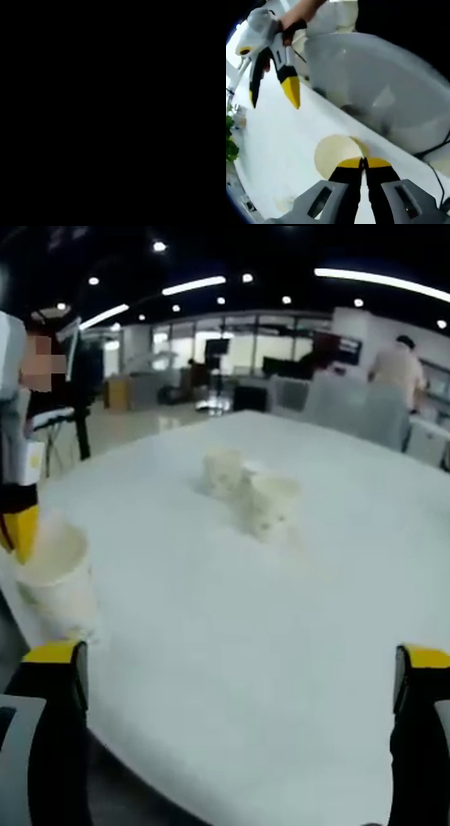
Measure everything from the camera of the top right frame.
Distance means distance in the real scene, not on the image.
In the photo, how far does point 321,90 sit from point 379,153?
0.238 meters

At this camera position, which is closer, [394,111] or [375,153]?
[394,111]

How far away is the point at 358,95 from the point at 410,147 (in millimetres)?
188

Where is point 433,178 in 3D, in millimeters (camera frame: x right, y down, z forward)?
(254, 197, 130)

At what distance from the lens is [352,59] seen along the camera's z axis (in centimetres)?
17.1

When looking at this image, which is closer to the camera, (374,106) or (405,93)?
(405,93)

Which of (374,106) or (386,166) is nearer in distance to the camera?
(386,166)

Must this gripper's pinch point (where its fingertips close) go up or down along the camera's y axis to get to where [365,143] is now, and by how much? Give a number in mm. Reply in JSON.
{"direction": "down", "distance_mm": 23}

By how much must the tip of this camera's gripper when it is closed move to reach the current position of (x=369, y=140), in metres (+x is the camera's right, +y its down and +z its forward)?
(0.047, 0.015, 0.102)

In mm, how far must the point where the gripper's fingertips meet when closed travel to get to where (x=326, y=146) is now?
43

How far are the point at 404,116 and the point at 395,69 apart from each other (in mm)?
96

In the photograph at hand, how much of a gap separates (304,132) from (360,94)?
191 millimetres

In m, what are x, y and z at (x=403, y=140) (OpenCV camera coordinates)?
(0.157, 0.070, 0.196)

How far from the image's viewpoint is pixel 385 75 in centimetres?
14.7

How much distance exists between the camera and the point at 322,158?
4.74 inches

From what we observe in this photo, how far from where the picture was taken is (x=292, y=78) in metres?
0.127

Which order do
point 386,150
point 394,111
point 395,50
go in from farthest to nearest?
point 386,150 > point 394,111 > point 395,50

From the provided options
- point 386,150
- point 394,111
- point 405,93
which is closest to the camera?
point 405,93

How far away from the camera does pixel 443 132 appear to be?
10.2 cm

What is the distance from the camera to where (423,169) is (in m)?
0.154

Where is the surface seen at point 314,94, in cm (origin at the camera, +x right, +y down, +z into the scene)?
(-7.5, -5.2, 30.2)

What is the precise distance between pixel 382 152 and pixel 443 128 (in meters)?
0.151

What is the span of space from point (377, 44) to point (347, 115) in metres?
0.180

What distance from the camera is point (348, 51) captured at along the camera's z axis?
164mm

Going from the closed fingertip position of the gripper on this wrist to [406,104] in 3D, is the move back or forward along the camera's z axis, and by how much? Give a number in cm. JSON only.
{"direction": "forward", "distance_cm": 2.7}

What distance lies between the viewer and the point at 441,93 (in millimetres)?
87

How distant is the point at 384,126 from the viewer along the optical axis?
0.218 metres
